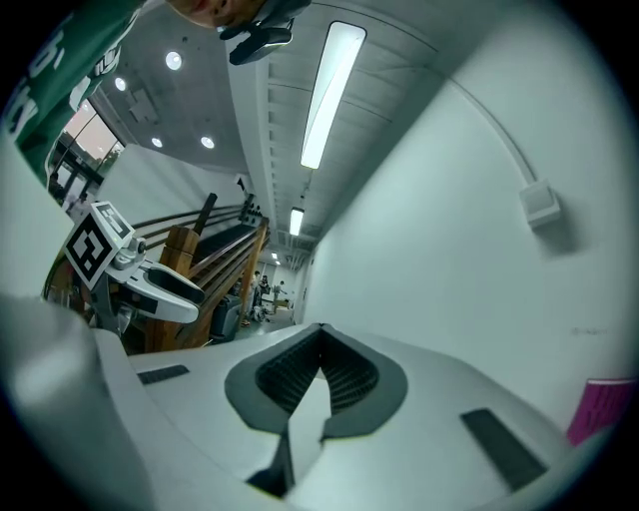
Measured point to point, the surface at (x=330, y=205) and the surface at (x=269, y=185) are 1.07 m apart.
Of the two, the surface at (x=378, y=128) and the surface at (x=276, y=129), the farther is the surface at (x=276, y=129).
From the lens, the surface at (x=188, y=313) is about 0.15 m away.
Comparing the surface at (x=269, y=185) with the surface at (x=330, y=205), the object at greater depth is the surface at (x=330, y=205).
